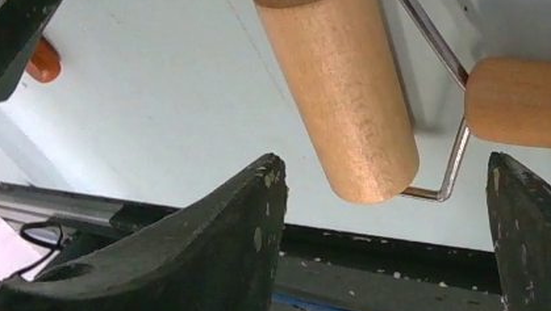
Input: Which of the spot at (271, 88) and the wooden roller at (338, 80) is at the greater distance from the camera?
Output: spot at (271, 88)
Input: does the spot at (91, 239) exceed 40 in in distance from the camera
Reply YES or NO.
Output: NO
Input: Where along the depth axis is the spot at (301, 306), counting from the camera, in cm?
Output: 45.8
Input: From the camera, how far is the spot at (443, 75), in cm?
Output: 20.4
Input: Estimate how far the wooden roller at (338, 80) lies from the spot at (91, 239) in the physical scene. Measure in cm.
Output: 51.2
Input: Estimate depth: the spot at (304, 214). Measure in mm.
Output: 357
